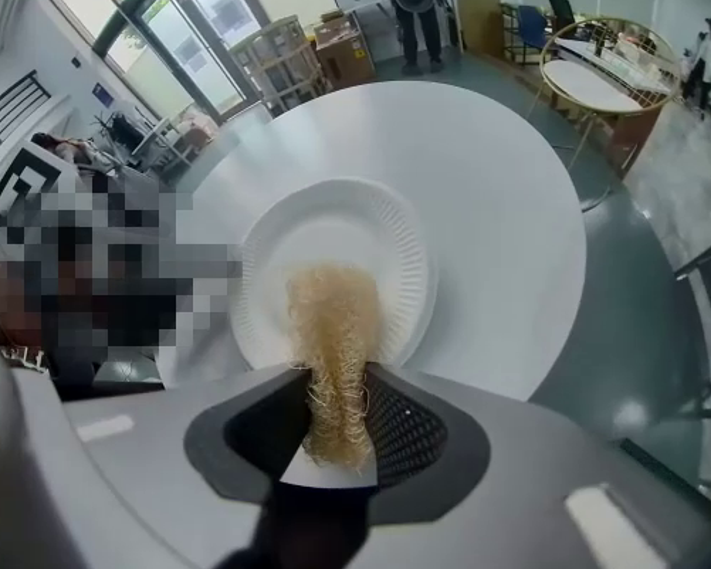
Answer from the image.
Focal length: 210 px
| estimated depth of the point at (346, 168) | 8.2 inches. |
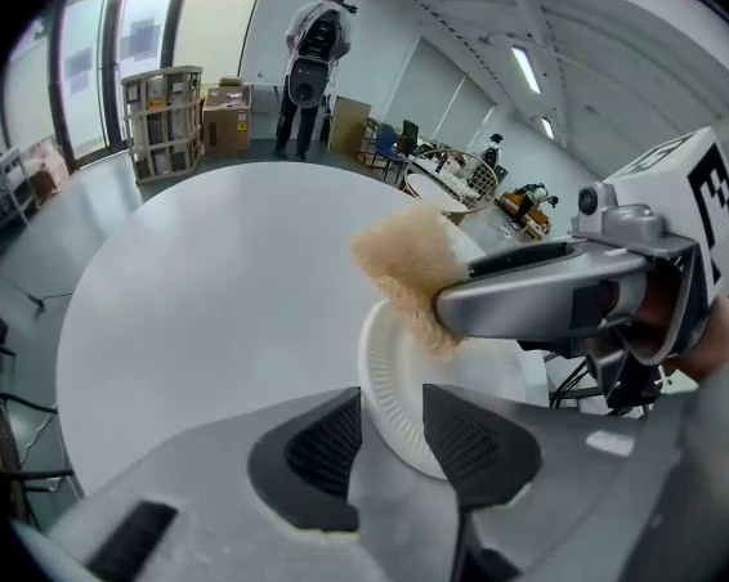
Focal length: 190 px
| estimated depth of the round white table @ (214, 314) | 4.8 inches. |
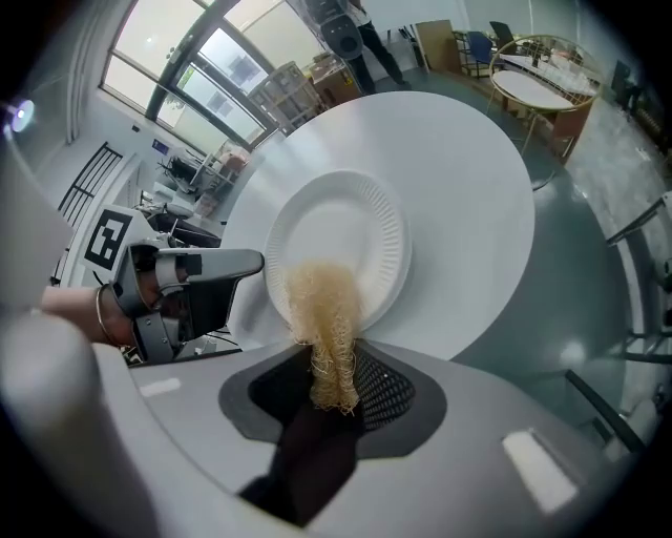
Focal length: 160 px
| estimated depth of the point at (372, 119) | 7.9 inches. |
